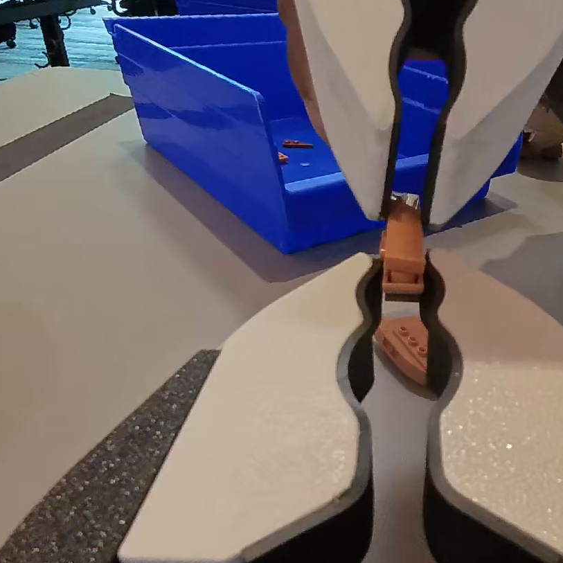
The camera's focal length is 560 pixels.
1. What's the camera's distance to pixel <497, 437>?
7.3 cm
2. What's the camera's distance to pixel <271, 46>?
57.6 cm
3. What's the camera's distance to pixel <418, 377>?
24.7 cm
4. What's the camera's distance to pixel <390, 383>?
25.6 cm
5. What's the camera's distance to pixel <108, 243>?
39.1 cm
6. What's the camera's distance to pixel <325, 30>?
12.2 cm
